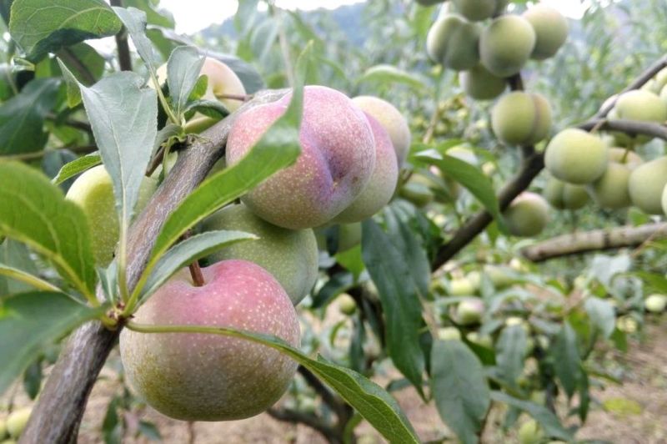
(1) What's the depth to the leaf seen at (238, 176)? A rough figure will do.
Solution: ~23 cm
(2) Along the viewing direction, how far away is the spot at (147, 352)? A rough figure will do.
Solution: ~26 cm
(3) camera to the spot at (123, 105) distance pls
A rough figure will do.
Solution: ~28 cm
